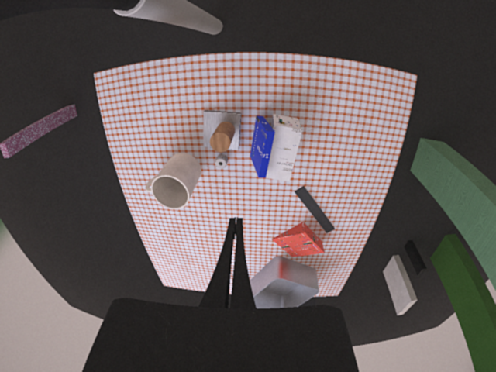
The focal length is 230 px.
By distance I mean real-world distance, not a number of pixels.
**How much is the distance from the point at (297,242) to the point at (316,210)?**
11 cm

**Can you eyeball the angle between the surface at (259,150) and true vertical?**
15 degrees

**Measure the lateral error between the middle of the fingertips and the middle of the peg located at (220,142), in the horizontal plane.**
9 cm

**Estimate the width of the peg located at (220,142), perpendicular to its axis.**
4 cm

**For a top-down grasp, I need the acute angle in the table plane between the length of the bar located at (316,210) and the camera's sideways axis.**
51 degrees

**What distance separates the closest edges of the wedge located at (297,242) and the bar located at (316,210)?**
3 cm

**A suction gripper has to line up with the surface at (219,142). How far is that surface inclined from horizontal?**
0 degrees

